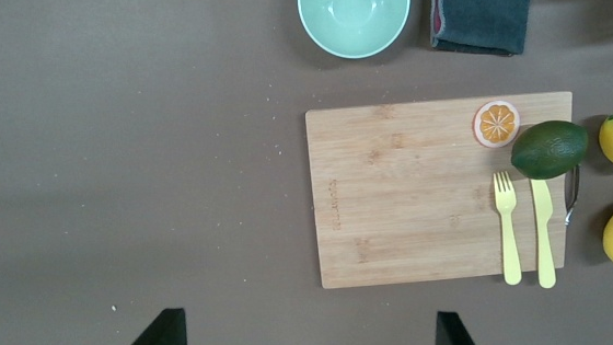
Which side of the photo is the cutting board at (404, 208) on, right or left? right
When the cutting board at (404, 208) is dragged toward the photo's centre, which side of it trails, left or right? right
